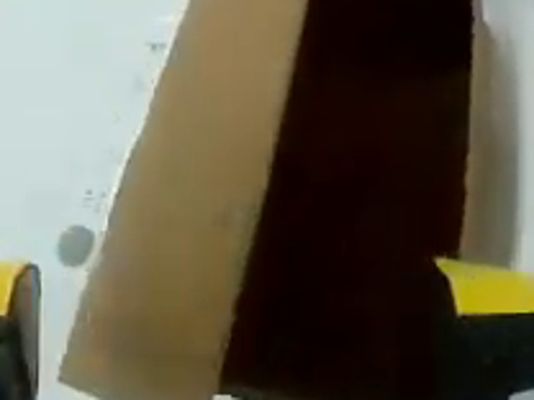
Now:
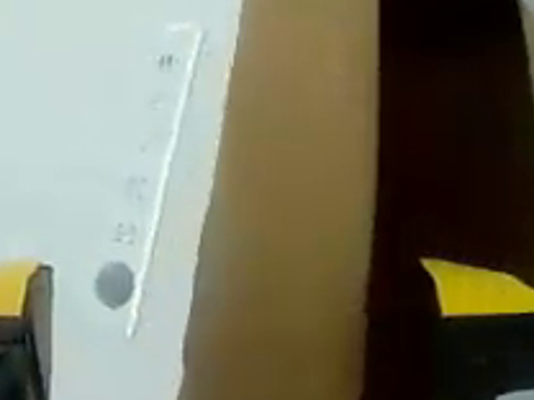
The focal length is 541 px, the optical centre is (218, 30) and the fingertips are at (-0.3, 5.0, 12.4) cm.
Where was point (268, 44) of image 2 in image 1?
[203, 48]
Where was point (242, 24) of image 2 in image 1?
[183, 27]
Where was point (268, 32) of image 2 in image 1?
[206, 35]
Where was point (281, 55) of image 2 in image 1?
[215, 58]
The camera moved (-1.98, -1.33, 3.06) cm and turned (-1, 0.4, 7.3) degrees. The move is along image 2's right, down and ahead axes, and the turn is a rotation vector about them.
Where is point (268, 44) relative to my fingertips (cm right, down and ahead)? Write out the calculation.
Same point in image 1: (203, 48)
Lens distortion: small
Corrected for the turn = (203, 48) rotated by (1, -0.4, -7.3) degrees = (201, 41)
Parallax in x = 201 − 268 = -67 px
Pixels from centre = 201 − 218 = -17 px
Depth = (focal length × move right − pixels from centre × move ahead) ÷ parallax = (541 × (-1.98) − (-17) × 3.06) ÷ (-67) = (-1071.18 − (-52.02)) ÷ (-67) = -1019.16 ÷ (-67) = 15.2 cm
Right of the camera = (x − centre x) × depth ÷ focal length = (268 − 218) × 15.2 ÷ 541 = 1.4 cm
Down from the camera = (y − centre y) × depth ÷ focal length = (44 − 30) × 15.2 ÷ 541 = 0.4 cm
From the fingertips = (right, down, depth) − fingertips = (1.4, 0.4, 15.2) − (-0.3, 5.0, 12.4) = (1.7, -4.6, 2.8) cm
Is that point where the fingertips would close? no
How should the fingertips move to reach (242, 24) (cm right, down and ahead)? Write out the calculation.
Same point in image 1: (183, 27)
Lens distortion: small
Corrected for the turn = (183, 27) rotated by (1, -0.4, -7.3) degrees = (179, 22)
Parallax in x = 179 − 242 = -63 px
Pixels from centre = 179 − 218 = -39 px
Depth = (focal length × move right − pixels from centre × move ahead) ÷ parallax = (541 × (-1.98) − (-39) × 3.06) ÷ (-63) = (-1071.18 − (-119.34)) ÷ (-63) = -951.84 ÷ (-63) = 15.1 cm
Right of the camera = (x − centre x) × depth ÷ focal length = (242 − 218) × 15.1 ÷ 541 = 0.7 cm
Down from the camera = (y − centre y) × depth ÷ focal length = (24 − 30) × 15.1 ÷ 541 = -0.2 cm
From the fingertips = (right, down, depth) − fingertips = (0.7, -0.2, 15.1) − (-0.3, 5.0, 12.4) = (1.0, -5.2, 2.7) cm
Is that point where the fingertips would close? no
